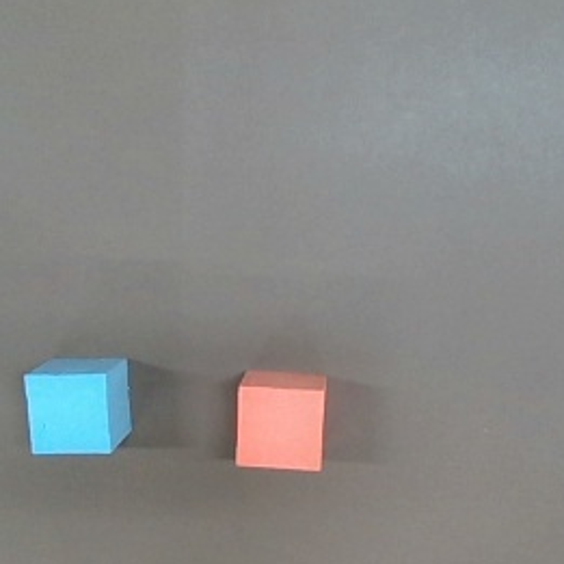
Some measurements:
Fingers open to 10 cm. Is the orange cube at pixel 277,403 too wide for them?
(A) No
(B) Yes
A
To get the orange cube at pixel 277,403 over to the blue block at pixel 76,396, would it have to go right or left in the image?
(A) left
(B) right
A
